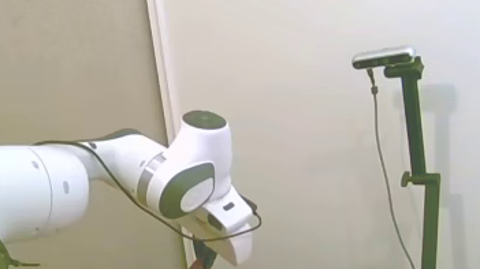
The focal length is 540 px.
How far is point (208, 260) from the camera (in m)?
1.021
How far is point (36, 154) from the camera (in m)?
0.591
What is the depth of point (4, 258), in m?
0.526
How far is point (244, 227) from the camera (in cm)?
90.8
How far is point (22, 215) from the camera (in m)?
0.557
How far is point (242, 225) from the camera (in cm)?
90.8
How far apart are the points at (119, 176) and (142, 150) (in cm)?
5.4
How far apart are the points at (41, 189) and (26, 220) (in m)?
0.037
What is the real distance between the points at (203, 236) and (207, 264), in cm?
8.2
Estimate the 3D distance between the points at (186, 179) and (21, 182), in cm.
27.8
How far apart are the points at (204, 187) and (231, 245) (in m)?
0.132
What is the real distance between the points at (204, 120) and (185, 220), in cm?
23.4
